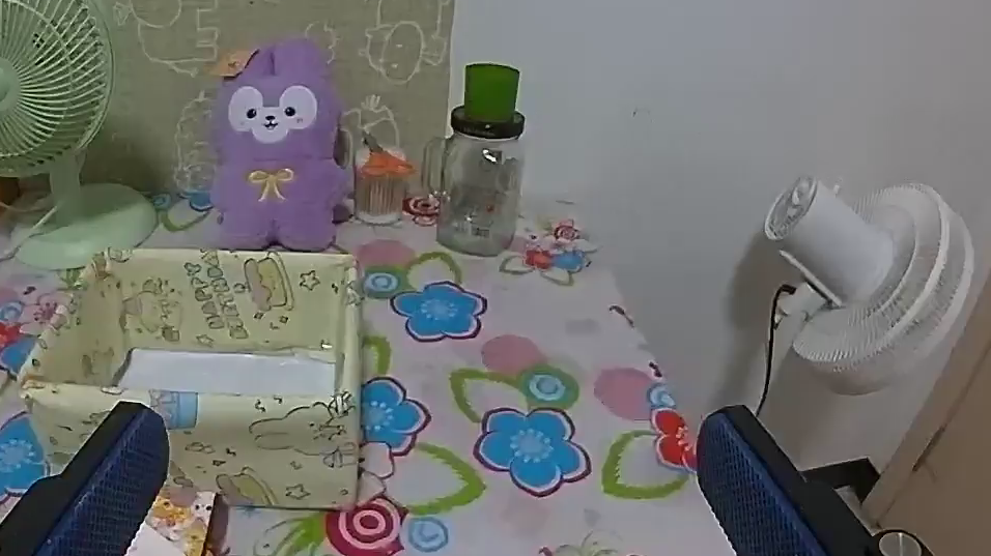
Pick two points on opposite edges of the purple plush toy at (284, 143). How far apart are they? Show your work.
Real size: about 12.7 cm
Edge pixels: (213, 142), (333, 144)
Size in the image = sqrt((333 - 213)^2 + (144 - 142)^2) = 120 px
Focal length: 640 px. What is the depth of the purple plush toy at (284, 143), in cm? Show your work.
Distance = focal length * real size / size in the image = 640 * 12.7 / 120 = 67.7 cm
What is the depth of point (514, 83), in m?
0.595
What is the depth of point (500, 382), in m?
0.487
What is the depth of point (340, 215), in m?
0.713
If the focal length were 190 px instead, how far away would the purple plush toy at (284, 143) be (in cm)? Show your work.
Distance = focal length * real size / size in the image = 190 * 12.7 / 120 = 20.1 cm
